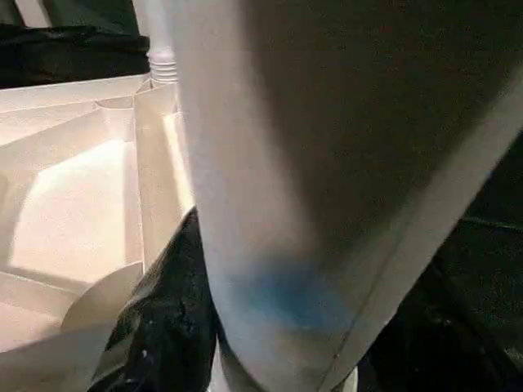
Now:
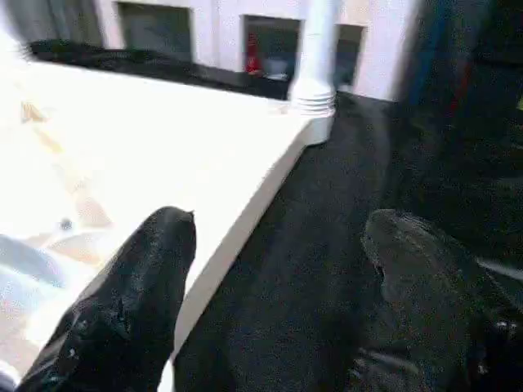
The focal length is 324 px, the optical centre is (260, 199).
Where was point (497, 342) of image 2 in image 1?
on the gripper
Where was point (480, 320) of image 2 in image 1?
on the gripper
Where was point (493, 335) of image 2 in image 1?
on the gripper
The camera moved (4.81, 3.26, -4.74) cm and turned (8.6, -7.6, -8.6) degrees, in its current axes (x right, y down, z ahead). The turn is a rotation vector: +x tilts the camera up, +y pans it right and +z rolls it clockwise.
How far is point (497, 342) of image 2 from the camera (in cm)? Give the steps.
Match in image 1: it moves with the camera, so can't triangulate
Depth by eye ≈ 5.5 cm
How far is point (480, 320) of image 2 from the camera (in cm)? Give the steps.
Match in image 1: it moves with the camera, so can't triangulate
Depth by eye ≈ 5.7 cm
